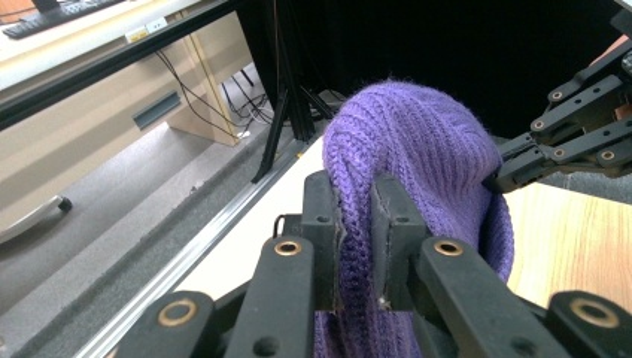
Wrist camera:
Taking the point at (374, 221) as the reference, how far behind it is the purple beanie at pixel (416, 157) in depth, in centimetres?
My estimate is 4.5 centimetres.
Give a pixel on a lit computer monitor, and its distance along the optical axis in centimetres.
This photo doesn't show any lit computer monitor.
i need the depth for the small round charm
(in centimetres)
I can't spot any small round charm.
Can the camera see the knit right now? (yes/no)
Yes.
